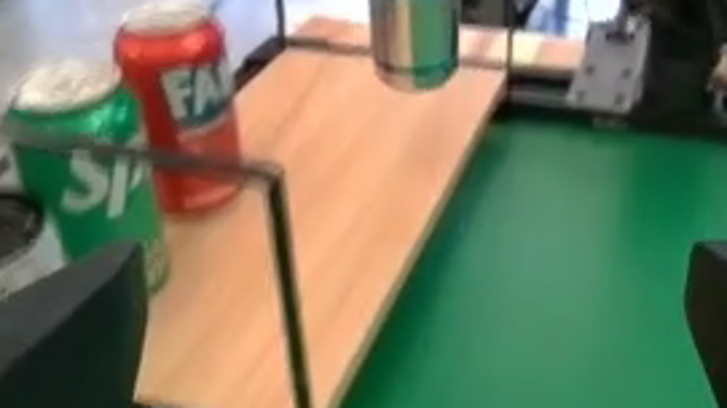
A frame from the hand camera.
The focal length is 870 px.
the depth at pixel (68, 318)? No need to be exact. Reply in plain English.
Roughly 8 cm.
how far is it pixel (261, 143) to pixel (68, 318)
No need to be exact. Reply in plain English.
Approximately 53 cm.
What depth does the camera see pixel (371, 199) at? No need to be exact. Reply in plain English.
Somewhere near 54 cm.
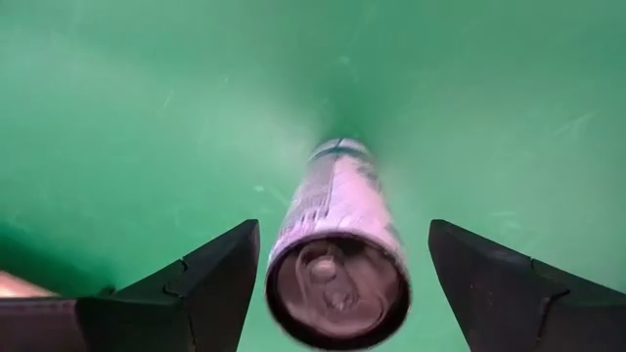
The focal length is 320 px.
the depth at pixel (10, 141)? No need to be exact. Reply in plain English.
Roughly 30 cm.
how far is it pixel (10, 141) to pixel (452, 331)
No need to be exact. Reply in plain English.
Approximately 46 cm.
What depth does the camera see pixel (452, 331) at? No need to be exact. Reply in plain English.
Somewhere near 30 cm.
